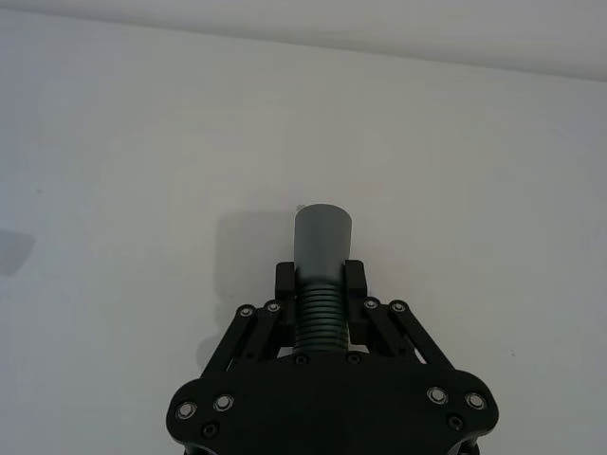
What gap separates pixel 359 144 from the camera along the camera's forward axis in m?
0.251

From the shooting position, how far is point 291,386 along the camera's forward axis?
113 millimetres

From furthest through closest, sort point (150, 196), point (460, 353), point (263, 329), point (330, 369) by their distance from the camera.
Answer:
point (150, 196) → point (460, 353) → point (263, 329) → point (330, 369)

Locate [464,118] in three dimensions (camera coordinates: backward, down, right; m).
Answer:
(-0.261, -0.076, 0.112)

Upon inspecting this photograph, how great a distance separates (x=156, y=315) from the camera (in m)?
0.193

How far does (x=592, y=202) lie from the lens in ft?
0.727

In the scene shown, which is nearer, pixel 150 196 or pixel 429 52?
pixel 150 196

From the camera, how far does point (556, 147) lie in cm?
24.5

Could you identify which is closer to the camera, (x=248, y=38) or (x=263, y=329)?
(x=263, y=329)

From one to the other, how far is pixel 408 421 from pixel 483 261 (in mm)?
130

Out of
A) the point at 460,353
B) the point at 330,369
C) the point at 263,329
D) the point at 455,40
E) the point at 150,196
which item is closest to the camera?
the point at 330,369

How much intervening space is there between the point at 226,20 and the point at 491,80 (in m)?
0.228

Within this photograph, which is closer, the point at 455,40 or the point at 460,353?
the point at 460,353

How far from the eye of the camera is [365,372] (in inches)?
4.58

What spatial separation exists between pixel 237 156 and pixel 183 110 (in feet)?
0.208

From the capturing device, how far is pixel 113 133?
0.261m

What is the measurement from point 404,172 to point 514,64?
164 millimetres

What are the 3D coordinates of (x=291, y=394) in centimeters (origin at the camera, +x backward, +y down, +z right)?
(-11.0, 5.0, -0.4)

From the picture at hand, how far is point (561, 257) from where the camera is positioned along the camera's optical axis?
0.668 feet

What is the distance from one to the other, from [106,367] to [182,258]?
6.5cm

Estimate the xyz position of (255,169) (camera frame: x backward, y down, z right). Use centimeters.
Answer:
(-24.1, -3.8, -3.2)

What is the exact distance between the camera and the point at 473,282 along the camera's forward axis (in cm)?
19.8

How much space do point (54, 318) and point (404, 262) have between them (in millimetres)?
189
